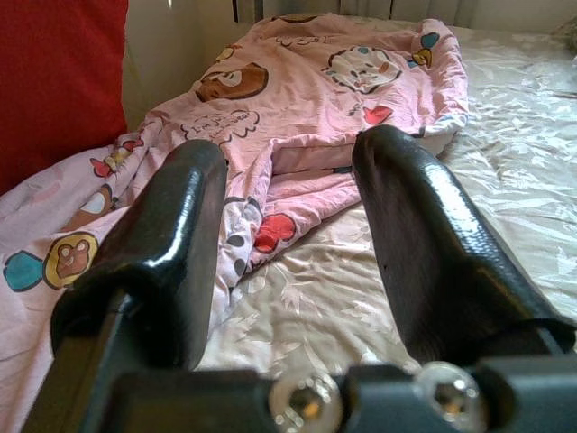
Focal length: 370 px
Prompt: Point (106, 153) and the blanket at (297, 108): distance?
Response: 387 millimetres

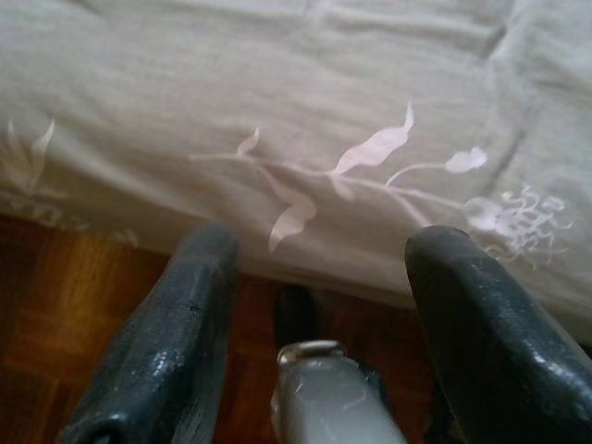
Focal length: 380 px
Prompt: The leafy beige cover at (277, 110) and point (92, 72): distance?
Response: 126 millimetres

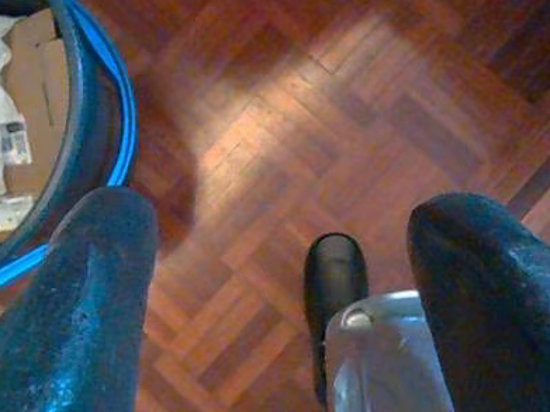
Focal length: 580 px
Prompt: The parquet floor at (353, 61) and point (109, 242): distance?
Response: 606 millimetres

